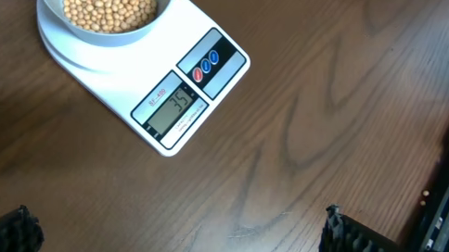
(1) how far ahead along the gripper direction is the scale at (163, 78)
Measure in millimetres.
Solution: I'd say 233 mm.
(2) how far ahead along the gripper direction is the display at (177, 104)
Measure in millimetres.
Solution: I'd say 221 mm.
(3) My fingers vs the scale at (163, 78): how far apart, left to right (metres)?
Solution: 0.02 m to the left, roughly.
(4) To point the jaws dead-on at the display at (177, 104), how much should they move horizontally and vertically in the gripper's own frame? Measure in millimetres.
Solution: Shift 5 mm to the left and 47 mm down.
